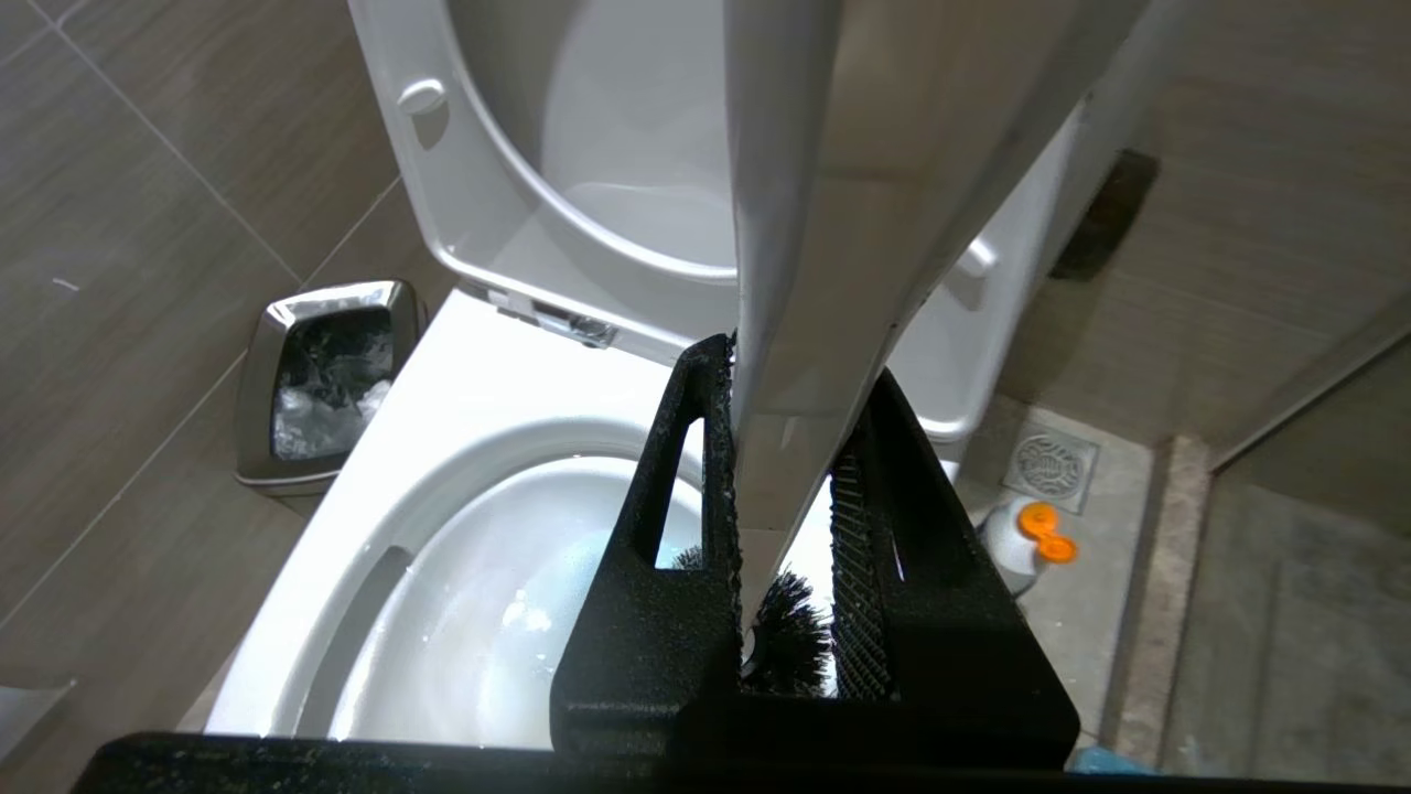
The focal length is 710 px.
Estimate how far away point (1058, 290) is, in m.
0.726
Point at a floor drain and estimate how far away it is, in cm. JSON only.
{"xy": [1051, 461], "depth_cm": 88.4}
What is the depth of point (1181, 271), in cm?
63.7
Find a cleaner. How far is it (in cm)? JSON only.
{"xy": [1021, 536], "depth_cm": 60.4}
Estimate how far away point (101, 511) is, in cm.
66.8
